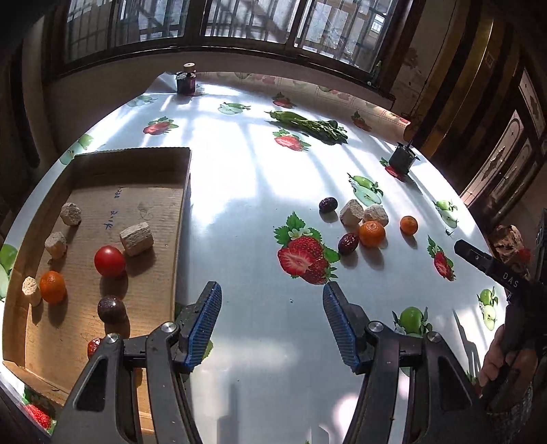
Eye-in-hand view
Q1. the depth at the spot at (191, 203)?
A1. 237 mm

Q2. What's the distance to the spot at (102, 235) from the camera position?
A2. 176 mm

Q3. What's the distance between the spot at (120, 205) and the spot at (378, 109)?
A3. 753 mm

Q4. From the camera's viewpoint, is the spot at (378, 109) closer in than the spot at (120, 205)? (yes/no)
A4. no

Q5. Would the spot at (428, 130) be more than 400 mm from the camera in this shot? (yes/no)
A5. yes

